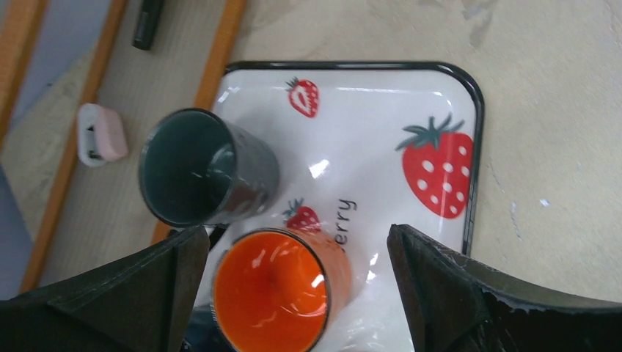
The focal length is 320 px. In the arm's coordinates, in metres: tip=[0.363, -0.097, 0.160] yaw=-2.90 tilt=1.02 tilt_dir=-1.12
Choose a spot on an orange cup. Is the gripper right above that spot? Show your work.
Orange cup: at (282, 289)
Where the gripper would land: (356, 231)
Gap right in the picture ~ -0.065 m
Gap up in the picture ~ -0.052 m
Picture right, in the arm's axes = (cos(yaw), sin(yaw)) = (cos(-2.90), sin(-2.90)) = (-0.971, -0.239)
Picture up, in the arm's axes = (-sin(yaw), cos(yaw)) = (0.239, -0.971)
Move = gap right * picture right + gap up * picture up = -0.065 * (-0.971, -0.239) + (-0.052) * (0.239, -0.971) = (0.051, 0.066) m
Target = tip + move = (0.363, -0.097) + (0.051, 0.066) = (0.414, -0.031) m
Distance to move = sqrt(0.051**2 + 0.066**2) = 0.083 m
Lined up (within 0.02 m)? 0.083 >= 0.02, so no
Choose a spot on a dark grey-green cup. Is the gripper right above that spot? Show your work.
Dark grey-green cup: at (208, 169)
Where the gripper would land: (356, 231)
Gap right in the picture ~ -0.148 m
Gap up in the picture ~ 0.060 m
Picture right, in the arm's axes = (cos(yaw), sin(yaw)) = (cos(-2.90), sin(-2.90)) = (-0.971, -0.239)
Picture up, in the arm's axes = (-sin(yaw), cos(yaw)) = (0.239, -0.971)
Move = gap right * picture right + gap up * picture up = -0.148 * (-0.971, -0.239) + 0.060 * (0.239, -0.971) = (0.158, -0.023) m
Target = tip + move = (0.363, -0.097) + (0.158, -0.023) = (0.521, -0.120) m
Distance to move = sqrt(0.158**2 + (-0.023)**2) = 0.160 m
Lined up (within 0.02 m)? 0.160 >= 0.02, so no
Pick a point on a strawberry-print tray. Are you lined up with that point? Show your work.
Strawberry-print tray: at (368, 126)
Where the gripper would land: (356, 231)
Gap right in the picture ~ 0.014 m
Gap up in the picture ~ 0.093 m
Picture right, in the arm's axes = (cos(yaw), sin(yaw)) = (cos(-2.90), sin(-2.90)) = (-0.971, -0.239)
Picture up, in the arm's axes = (-sin(yaw), cos(yaw)) = (0.239, -0.971)
Move = gap right * picture right + gap up * picture up = 0.014 * (-0.971, -0.239) + 0.093 * (0.239, -0.971) = (0.009, -0.094) m
Target = tip + move = (0.363, -0.097) + (0.009, -0.094) = (0.372, -0.191) m
Distance to move = sqrt(0.009**2 + (-0.094)**2) = 0.094 m
Lined up (within 0.02 m)? 0.094 >= 0.02, so no
